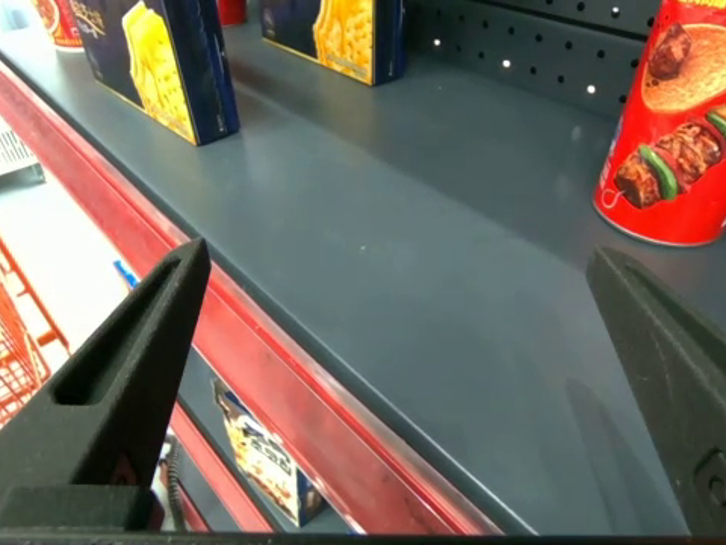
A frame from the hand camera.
Tell me the distance between the camera and the surface at column 528, row 344. A rough figure will do.
=> 20 centimeters
Please compute the straight-line distance between the surface at column 639, row 100 and the surface at column 88, row 99. A rough figure will do.
=> 38 centimeters
What distance is there between the surface at column 555, row 332 and the surface at column 309, row 302? A rough figure will do.
=> 10 centimeters
Which is farther out, the surface at column 555, row 332 or the surface at column 490, row 44?
=> the surface at column 490, row 44
